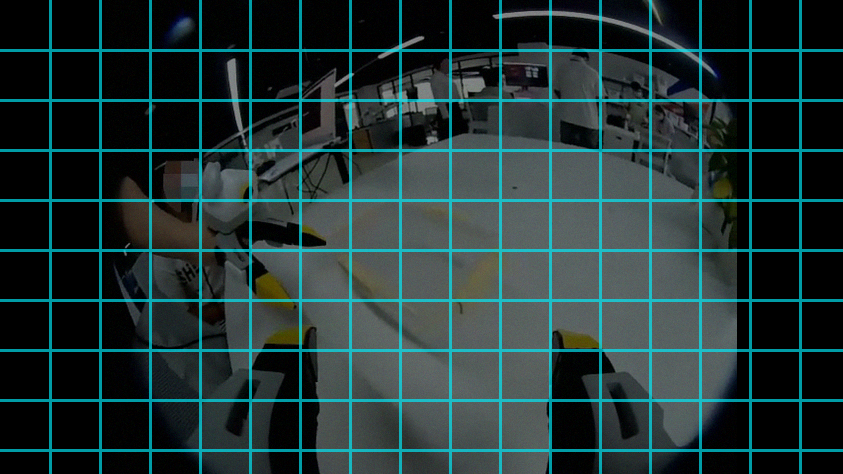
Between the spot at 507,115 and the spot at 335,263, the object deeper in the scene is the spot at 507,115.
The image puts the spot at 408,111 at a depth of 173 inches.
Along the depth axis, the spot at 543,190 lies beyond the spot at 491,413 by 11 inches.
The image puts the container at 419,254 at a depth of 12 inches.
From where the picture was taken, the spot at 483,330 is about 7 inches away.
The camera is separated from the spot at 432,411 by 5 inches.
